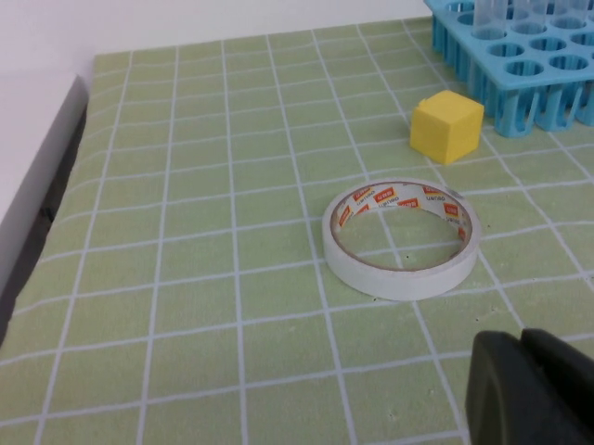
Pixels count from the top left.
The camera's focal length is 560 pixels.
Input: What gripper opening do I need for the yellow cube @ (447, 125)? Tell me briefly.
Output: The width of the yellow cube @ (447, 125) is 5 cm.
Input: Measure how far the yellow cube @ (447, 125) and the tape roll @ (401, 239) are from each other. Answer in a sentence.
Output: The vector from the yellow cube @ (447, 125) to the tape roll @ (401, 239) has a length of 9 cm.
